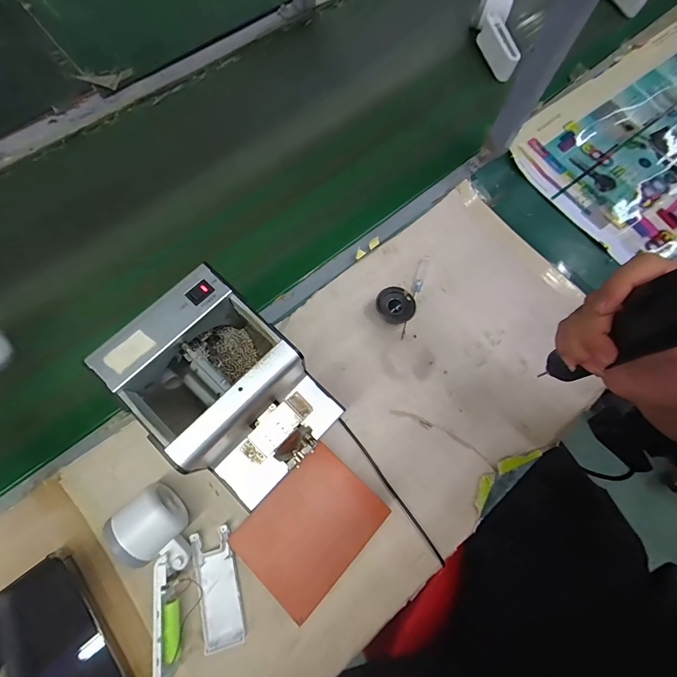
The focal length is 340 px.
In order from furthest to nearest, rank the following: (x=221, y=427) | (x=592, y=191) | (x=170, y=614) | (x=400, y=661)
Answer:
(x=592, y=191)
(x=400, y=661)
(x=170, y=614)
(x=221, y=427)

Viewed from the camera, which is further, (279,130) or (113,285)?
(113,285)

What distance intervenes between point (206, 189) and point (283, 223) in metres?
0.276

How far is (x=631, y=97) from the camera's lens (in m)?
0.692

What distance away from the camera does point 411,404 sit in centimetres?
41.7

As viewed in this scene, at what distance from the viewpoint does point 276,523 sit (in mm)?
341

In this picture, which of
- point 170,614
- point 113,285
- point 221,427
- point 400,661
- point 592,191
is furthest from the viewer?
point 113,285

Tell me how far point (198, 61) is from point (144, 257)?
367 mm

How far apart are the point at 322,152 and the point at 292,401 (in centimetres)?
45.6

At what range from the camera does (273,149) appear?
0.632 meters

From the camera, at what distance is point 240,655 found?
0.343m

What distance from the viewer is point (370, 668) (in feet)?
1.543

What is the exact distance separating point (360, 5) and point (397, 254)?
1.939 feet

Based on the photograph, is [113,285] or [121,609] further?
[113,285]

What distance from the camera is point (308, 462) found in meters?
0.362

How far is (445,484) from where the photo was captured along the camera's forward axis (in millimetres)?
395

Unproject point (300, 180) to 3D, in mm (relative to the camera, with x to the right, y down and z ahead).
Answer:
(-69, -288, 629)

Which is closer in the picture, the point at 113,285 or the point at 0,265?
the point at 0,265

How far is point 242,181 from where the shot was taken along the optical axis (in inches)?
26.41

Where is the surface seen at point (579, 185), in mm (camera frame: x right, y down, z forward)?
(381, -242, 544)

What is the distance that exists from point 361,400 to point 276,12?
74.0 centimetres

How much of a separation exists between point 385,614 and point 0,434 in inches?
26.87

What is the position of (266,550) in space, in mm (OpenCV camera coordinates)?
(-70, 205, 333)
